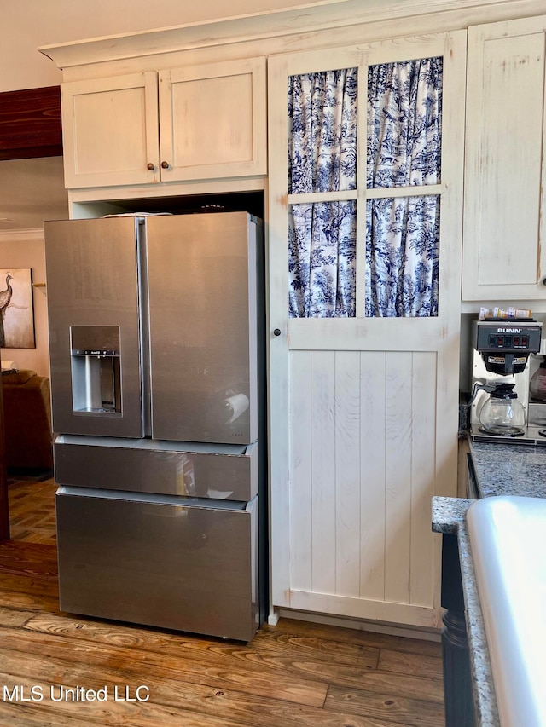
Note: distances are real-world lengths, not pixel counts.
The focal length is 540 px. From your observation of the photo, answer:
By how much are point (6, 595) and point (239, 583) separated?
1227 mm

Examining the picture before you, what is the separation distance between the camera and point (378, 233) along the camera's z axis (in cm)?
202

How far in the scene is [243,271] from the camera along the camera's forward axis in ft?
6.63

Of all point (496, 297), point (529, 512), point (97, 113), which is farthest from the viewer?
point (97, 113)

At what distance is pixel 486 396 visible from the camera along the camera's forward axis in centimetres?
208

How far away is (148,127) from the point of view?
2178 millimetres

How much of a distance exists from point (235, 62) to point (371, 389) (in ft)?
4.41

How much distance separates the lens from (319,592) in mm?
2180

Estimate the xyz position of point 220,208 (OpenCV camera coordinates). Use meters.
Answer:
(-0.23, -0.69, 2.41)

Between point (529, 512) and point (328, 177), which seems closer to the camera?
point (529, 512)

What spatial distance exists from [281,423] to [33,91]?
1.89 metres

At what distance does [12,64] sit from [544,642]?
327 centimetres

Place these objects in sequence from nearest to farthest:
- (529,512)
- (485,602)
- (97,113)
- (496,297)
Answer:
1. (485,602)
2. (529,512)
3. (496,297)
4. (97,113)

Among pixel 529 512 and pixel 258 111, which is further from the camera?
pixel 258 111

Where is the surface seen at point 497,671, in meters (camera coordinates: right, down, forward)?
(0.26, 0.35, 0.62)

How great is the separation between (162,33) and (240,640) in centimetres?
238

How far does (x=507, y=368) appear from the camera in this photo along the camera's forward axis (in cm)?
184

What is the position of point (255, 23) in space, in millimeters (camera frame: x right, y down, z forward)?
(-65, -1263, 2021)

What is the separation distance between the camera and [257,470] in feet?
7.07

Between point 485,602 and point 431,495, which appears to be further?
point 431,495

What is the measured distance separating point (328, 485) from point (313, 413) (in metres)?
0.29

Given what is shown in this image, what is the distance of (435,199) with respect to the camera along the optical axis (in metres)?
1.94

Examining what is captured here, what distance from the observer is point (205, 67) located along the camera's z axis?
6.88 ft
